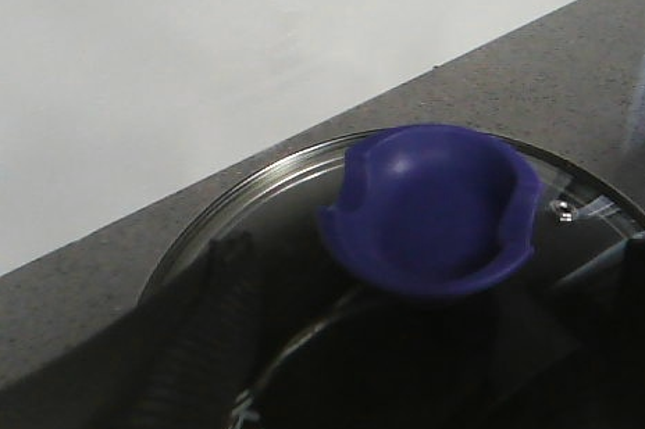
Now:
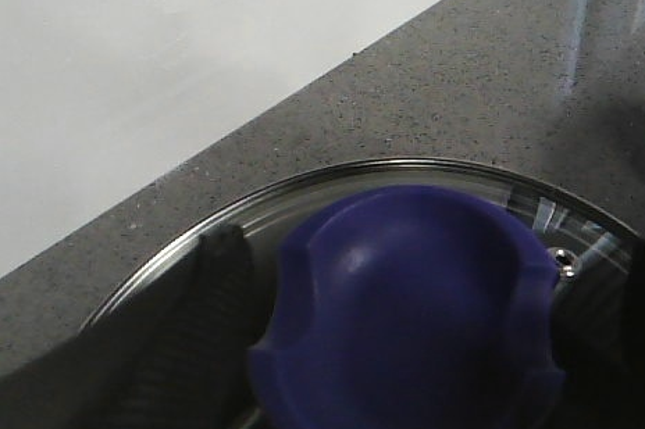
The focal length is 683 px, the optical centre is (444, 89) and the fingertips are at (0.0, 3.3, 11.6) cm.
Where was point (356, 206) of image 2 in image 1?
[403, 133]
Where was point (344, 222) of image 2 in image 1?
[394, 143]
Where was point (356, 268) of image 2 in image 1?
[400, 174]
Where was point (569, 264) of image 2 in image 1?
[568, 212]
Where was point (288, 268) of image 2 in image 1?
[350, 167]
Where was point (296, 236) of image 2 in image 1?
[358, 147]
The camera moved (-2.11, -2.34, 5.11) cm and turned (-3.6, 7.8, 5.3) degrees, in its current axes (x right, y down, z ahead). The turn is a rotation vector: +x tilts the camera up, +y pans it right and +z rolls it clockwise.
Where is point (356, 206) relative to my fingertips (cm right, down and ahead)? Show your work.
In image 1: (403, 133)
Lens distortion: small
Without the rotation = (403, 133) rotated by (3.6, -7.8, -5.3) degrees = (311, 98)
Disparity in y = 98 - 206 = -108 px
Pixels from centre = 98 - 89 = 9 px
Depth = (focal length * move down - pixels from centre * move ahead) / disparity = (683 * (-2.34) - 9 * 5.11) / (-108) = (-1598.22 - 45.99) / (-108) = -1644.21 / (-108) = 15.2 cm
Right of the camera = (x - centre x) * depth / focal length = (356 - 444) * 15.2 / 683 = -2.0 cm
Down from the camera = (y - centre y) * depth / focal length = (206 - 89) * 15.2 / 683 = 2.6 cm
Offset = (right, down, depth) - fingertips = (-2.0, 2.6, 15.2) - (0.0, 3.3, 11.6) = (-2.0, -0.7, 3.6) cm
Between the fingers? no
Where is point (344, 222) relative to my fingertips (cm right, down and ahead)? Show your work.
In image 1: (394, 143)
Lens distortion: small
Without the rotation = (394, 143) rotated by (3.6, -7.8, -5.3) degrees = (303, 109)
Disparity in y = 109 - 222 = -113 px
Pixels from centre = 109 - 89 = 20 px
Depth = (focal length * move down - pixels from centre * move ahead) / disparity = (683 * (-2.34) - 20 * 5.11) / (-113) = (-1598.22 - 102.2) / (-113) = -1700.42 / (-113) = 15.0 cm
Right of the camera = (x - centre x) * depth / focal length = (344 - 444) * 15.0 / 683 = -2.2 cm
Down from the camera = (y - centre y) * depth / focal length = (222 - 89) * 15.0 / 683 = 2.9 cm
Offset = (right, down, depth) - fingertips = (-2.2, 2.9, 15.0) - (0.0, 3.3, 11.6) = (-2.2, -0.4, 3.4) cm
Between the fingers? no
